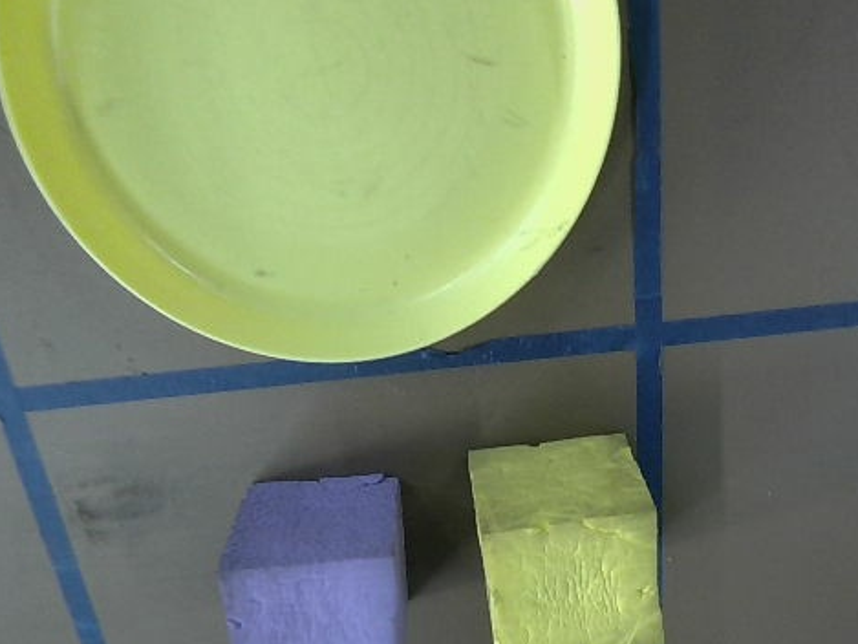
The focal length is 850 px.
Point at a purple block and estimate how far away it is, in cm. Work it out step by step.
Pixel: (313, 560)
Endpoints: (223, 600), (405, 586)
Apparent size = sqrt((405 - 223)^2 + (600 - 586)^2) = 183 px
True size: about 6.1 cm
Distance = focal length * true size / apparent size = 850 * 6.1 / 183 = 28.3 cm
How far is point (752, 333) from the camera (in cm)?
31.6
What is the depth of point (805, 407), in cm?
33.0
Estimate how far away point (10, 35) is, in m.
0.247
